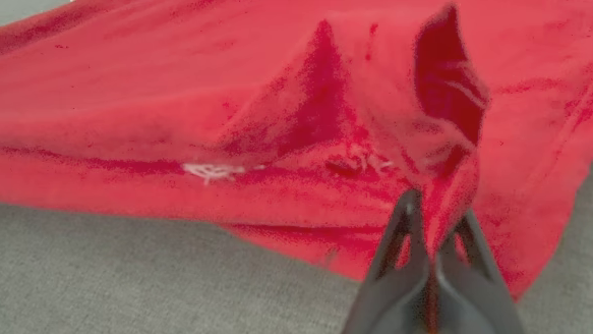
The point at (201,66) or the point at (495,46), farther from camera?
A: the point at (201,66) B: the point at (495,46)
A
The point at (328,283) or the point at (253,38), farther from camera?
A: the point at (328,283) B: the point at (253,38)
B
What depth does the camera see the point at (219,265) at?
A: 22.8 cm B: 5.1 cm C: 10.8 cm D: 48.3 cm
A
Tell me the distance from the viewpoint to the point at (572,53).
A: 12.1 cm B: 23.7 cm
B
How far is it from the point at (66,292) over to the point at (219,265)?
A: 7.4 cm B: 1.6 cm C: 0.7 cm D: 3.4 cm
A
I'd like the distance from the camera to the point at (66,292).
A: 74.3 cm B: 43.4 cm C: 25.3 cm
C
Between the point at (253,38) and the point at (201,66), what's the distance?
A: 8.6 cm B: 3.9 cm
B
